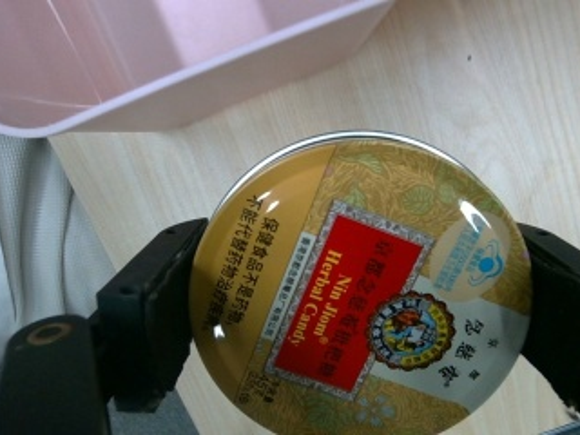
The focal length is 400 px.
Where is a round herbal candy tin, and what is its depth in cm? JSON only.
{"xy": [361, 285], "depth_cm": 6.7}
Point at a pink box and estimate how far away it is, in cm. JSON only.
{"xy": [60, 67], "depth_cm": 21.2}
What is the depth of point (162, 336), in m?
0.067
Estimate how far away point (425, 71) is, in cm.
24.3
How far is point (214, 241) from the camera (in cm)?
6.9
